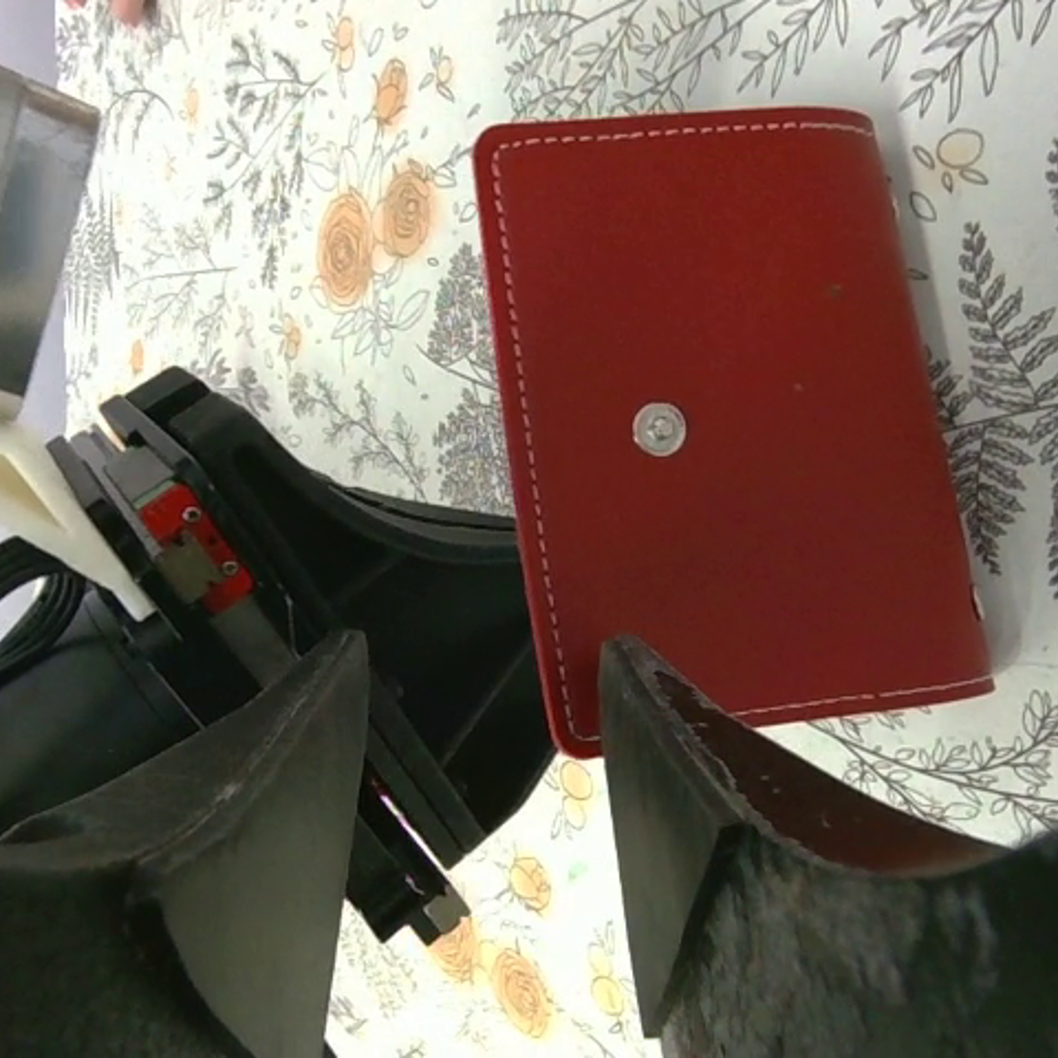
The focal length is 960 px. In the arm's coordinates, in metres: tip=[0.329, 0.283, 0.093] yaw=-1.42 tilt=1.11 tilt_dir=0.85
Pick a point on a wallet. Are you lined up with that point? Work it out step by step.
Wallet: at (741, 538)
Where the gripper would land, going straight down: (811, 594)
Offset right in the picture ≈ 0.016 m (measured parallel to the ground, though from here the point appears left of the landing spot)
Offset up in the picture ≈ 0.017 m
Picture right, in the arm's axes = (cos(yaw), sin(yaw)) = (cos(-1.42), sin(-1.42)) = (0.150, -0.989)
Picture up, in the arm's axes = (-sin(yaw), cos(yaw)) = (0.989, 0.150)
Move = offset right × picture right + offset up × picture up = 0.016 × (0.150, -0.989) + 0.017 × (0.989, 0.150) = (0.019, -0.013) m
New position = tip + move = (0.329, 0.283) + (0.019, -0.013) = (0.348, 0.270) m
Distance to move = √(0.019² + (-0.013)²) = 0.023 m
Lined up (within 0.02 m)? 0.023 ≥ 0.02, so no
